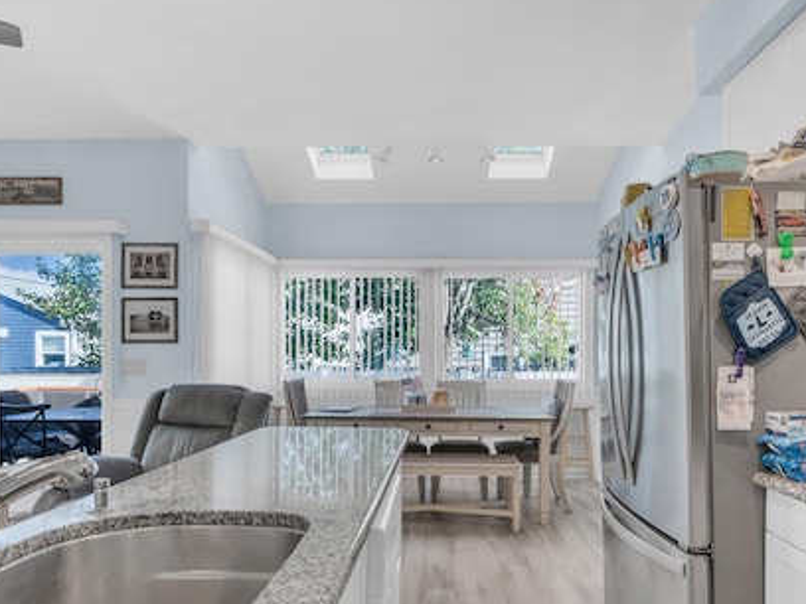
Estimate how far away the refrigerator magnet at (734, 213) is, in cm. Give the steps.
Opposite edges: (735, 185), (737, 241)
Actual size ≈ 15.8 cm
Size in the image = √((737 − 735)² + (241 − 185)²) = 56 px
Focal length ≈ 610 px
Depth = focal length × actual size / size in the image = 610 × 15.8 / 56 = 172.1 cm
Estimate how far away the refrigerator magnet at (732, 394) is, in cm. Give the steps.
Opposite edges: (734, 365), (733, 431)
Actual size ≈ 18.6 cm
Size in the image = √((734 − 733)² + (431 − 365)²) = 66 px
Depth = focal length × actual size / size in the image = 610 × 18.6 / 66 = 171.9 cm
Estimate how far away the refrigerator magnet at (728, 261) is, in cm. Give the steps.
Opposite edges: (728, 241), (728, 281)
Actual size ≈ 11.4 cm
Size in the image = 281 − 241 = 40 px
Depth = focal length × actual size / size in the image = 610 × 11.4 / 40 = 173.8 cm
